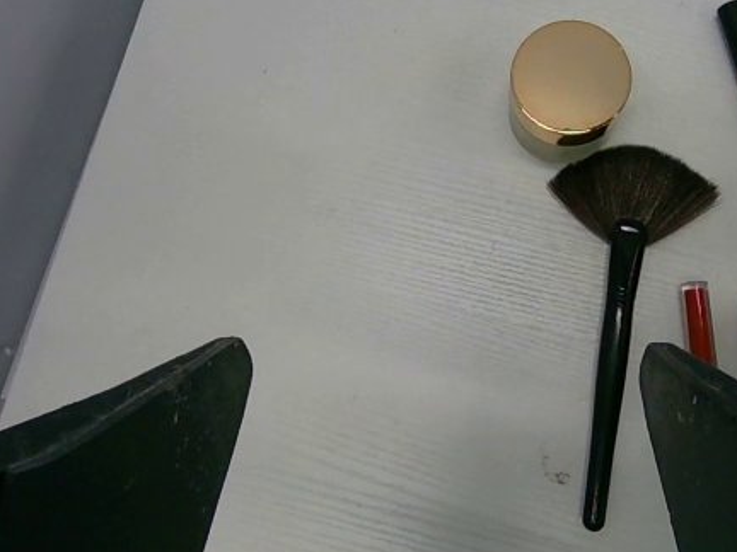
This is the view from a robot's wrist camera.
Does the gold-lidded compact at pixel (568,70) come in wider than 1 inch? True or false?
True

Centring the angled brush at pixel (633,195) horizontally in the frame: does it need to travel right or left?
Left

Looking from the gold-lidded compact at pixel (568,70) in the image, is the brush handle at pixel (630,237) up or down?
Down

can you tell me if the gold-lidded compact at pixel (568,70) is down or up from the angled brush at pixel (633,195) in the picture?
Up

